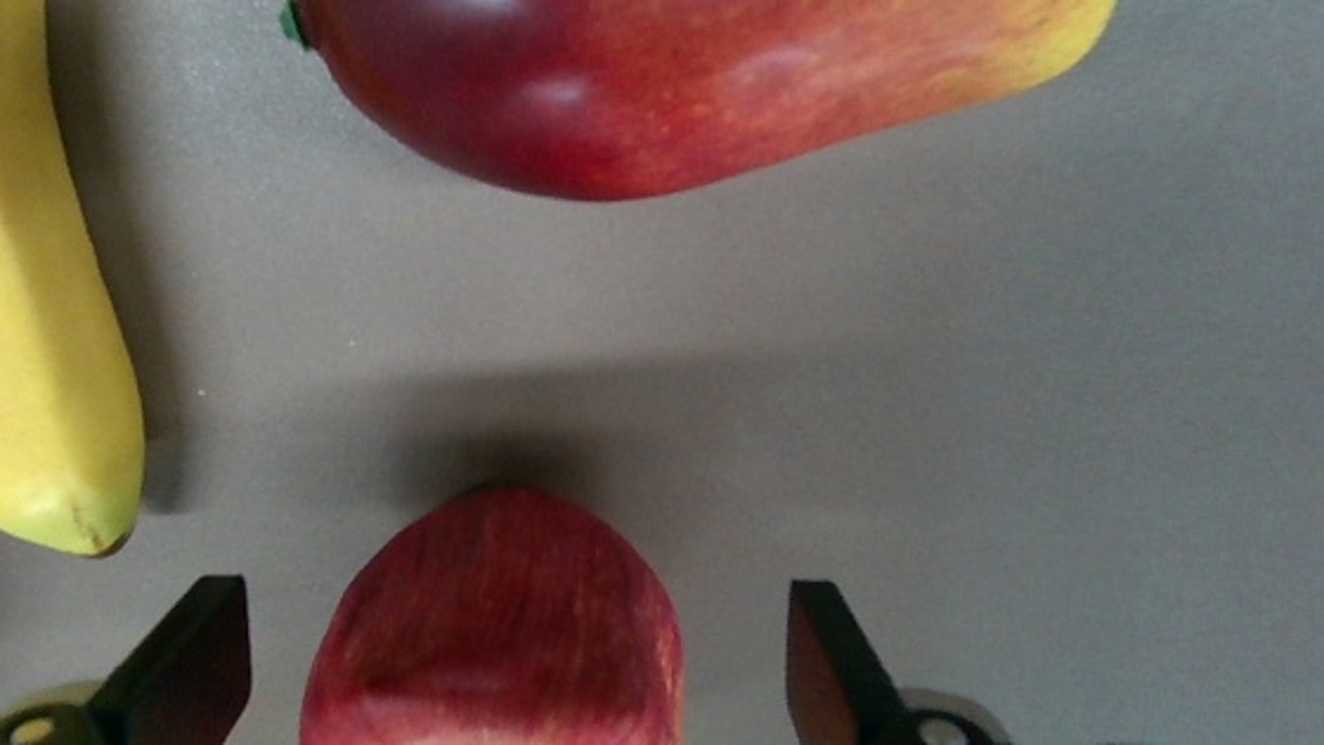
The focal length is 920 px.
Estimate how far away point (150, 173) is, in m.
0.18
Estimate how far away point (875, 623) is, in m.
0.21
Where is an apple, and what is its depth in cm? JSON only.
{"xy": [497, 687], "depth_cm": 14.2}
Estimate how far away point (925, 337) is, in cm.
18.6
